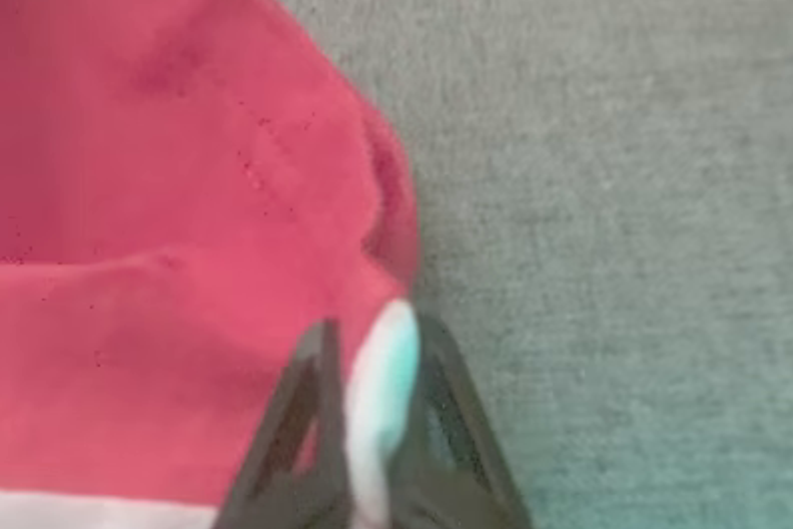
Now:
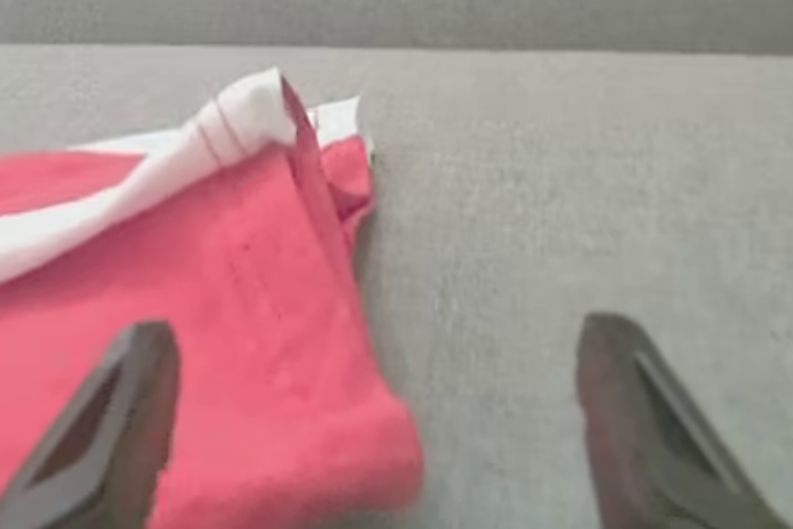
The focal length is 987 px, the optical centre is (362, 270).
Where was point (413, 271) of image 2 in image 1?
out of view
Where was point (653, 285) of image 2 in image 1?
out of view
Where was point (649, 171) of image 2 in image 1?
out of view
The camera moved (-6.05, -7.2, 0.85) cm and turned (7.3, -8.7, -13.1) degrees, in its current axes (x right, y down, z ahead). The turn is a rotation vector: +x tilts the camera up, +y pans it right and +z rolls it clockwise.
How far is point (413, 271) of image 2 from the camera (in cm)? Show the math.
Match in image 1: out of view, so can't triangulate
Depth by eye ~ 21.9 cm
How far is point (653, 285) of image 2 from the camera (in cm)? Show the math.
Match in image 1: out of view, so can't triangulate
Depth by eye ~ 20.7 cm
